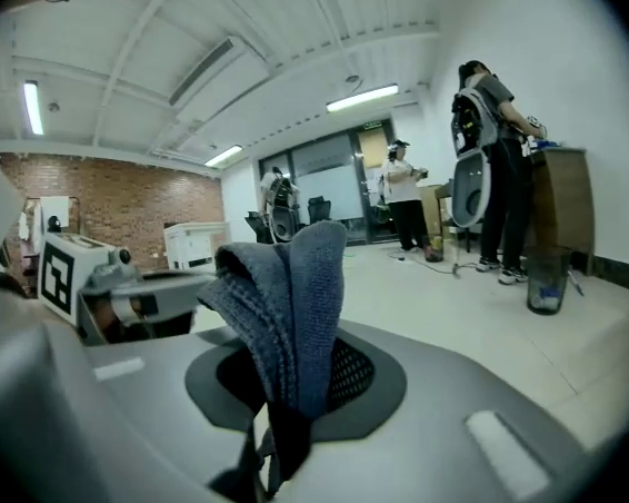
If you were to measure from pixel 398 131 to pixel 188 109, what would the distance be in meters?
3.77

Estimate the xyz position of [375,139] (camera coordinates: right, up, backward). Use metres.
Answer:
(1.329, 2.335, -3.033)

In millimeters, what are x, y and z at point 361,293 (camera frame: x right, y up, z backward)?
(327, -290, -1146)

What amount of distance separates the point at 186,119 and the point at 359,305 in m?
3.62

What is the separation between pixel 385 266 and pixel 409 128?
283.6 centimetres

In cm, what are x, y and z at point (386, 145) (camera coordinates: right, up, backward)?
(153.2, 216.6, -297.2)

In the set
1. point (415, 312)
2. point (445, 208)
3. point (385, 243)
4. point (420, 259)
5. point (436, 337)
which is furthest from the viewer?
point (385, 243)

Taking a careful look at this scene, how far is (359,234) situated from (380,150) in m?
1.84

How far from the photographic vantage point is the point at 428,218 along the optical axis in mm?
2611

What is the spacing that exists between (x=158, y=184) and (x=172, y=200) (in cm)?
51.7

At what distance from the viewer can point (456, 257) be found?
1.49 meters

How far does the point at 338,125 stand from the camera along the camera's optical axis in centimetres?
314.1

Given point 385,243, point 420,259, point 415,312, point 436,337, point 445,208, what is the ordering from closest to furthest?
1. point 436,337
2. point 415,312
3. point 420,259
4. point 445,208
5. point 385,243

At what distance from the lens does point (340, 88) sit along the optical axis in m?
2.22

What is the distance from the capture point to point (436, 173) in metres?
2.49

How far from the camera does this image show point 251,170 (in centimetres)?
397.1

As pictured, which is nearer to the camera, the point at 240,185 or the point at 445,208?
the point at 445,208

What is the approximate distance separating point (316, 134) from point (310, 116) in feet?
1.58

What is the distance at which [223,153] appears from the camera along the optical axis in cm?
306.5

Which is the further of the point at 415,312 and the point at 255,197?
the point at 255,197

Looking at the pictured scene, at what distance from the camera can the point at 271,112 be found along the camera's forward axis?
2626 millimetres

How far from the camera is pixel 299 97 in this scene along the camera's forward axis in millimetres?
2328

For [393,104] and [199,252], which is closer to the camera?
[393,104]
